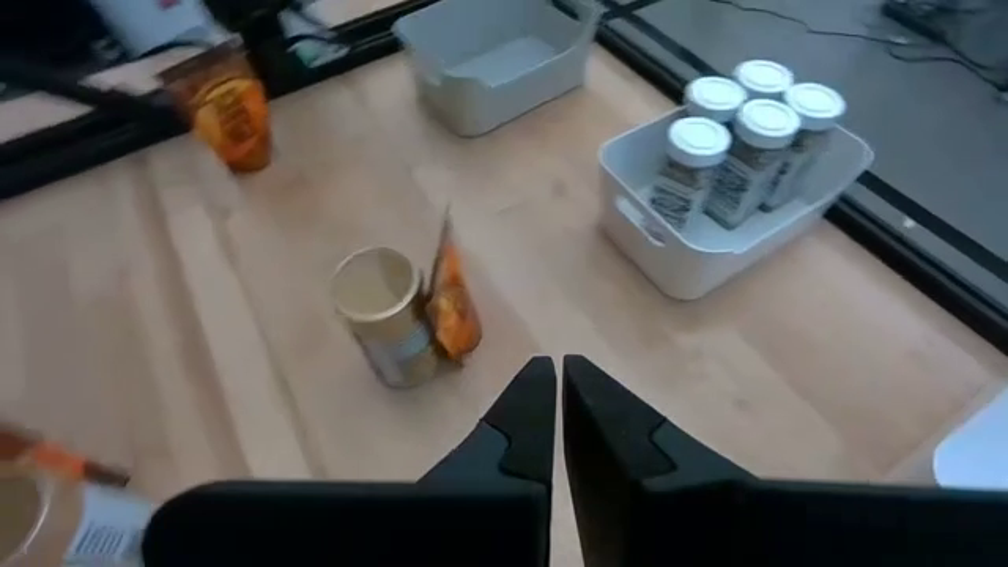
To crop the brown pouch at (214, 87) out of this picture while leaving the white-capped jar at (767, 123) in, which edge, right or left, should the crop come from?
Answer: left
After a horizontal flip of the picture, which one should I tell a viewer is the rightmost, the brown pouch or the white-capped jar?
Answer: the brown pouch
